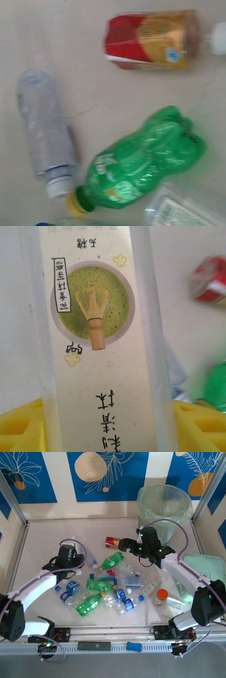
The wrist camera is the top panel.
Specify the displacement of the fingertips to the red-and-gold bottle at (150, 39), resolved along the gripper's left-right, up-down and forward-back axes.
4.1 cm to the right, 2.3 cm up and 19.5 cm forward in the gripper frame.
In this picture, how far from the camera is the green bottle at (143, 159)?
It's roughly 23.3 cm from the lens.
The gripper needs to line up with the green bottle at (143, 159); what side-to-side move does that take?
I'd say 3.1 cm to the right.
